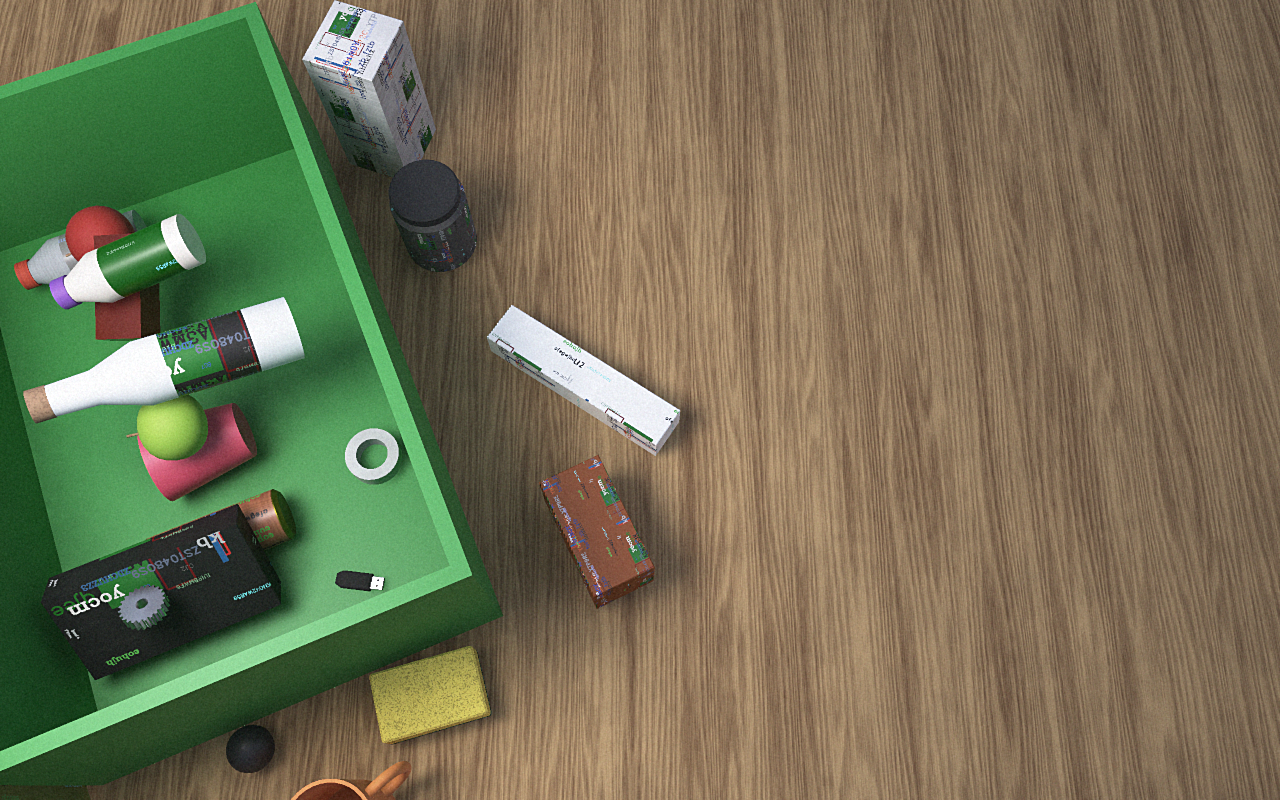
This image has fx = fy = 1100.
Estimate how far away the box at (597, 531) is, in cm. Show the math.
Real size ≈ 12.9 cm
Edge pixels: (567, 469), (627, 592)
Size in pixels = √((627 − 567)² + (592 − 469)²) = 137 px
Depth = focal length × real size ÷ size in pixels = 1100 × 12.9 ÷ 137 = 103.6 cm
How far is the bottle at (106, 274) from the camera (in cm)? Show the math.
Real size ≈ 14.2 cm
Edge pixels: (54, 297), (197, 235)
Size in pixels = √((197 − 54)² + (297 − 235)²) = 156 px
Depth = focal length × real size ÷ size in pixels = 1100 × 14.2 ÷ 156 = 100.1 cm
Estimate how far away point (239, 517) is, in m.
1.020
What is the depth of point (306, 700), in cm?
105.1
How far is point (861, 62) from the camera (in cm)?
129.6
